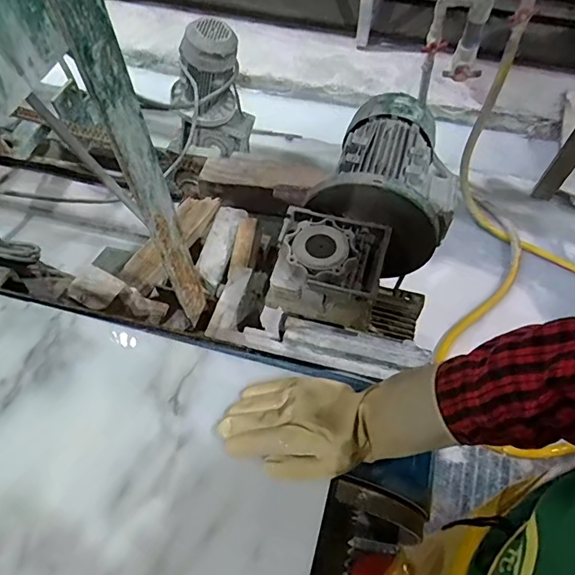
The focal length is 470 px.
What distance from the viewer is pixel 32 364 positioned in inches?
23.22

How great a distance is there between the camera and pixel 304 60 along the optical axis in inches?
83.64

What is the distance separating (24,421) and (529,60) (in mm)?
2419

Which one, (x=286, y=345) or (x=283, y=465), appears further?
(x=286, y=345)

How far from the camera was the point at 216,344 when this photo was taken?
616 mm

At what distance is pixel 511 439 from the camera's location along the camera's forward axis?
39.1cm

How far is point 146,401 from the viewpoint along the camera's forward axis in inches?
22.15

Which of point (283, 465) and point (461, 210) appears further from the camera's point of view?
point (461, 210)

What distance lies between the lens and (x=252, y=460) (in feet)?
1.705

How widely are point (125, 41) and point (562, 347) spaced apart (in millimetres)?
2570

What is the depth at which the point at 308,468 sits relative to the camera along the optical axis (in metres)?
0.500

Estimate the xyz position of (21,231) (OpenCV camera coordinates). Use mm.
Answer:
(-952, -202, 1656)

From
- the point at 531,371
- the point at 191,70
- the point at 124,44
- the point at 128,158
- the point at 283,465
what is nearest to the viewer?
the point at 531,371

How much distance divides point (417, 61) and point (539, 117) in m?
0.555

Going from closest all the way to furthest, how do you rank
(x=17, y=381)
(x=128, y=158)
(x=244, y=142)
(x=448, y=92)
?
1. (x=128, y=158)
2. (x=17, y=381)
3. (x=244, y=142)
4. (x=448, y=92)

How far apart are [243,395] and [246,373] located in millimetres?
30

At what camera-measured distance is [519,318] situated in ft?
5.143

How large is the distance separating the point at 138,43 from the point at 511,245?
1980 millimetres

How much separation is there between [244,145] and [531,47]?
1.511 m

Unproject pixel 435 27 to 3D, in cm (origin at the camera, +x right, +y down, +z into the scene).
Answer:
(41.3, -72.4, 129.1)

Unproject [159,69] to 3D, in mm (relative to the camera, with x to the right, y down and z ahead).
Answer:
(-585, -994, 2106)

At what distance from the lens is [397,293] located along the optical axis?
717mm

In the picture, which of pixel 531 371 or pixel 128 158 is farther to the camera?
pixel 128 158
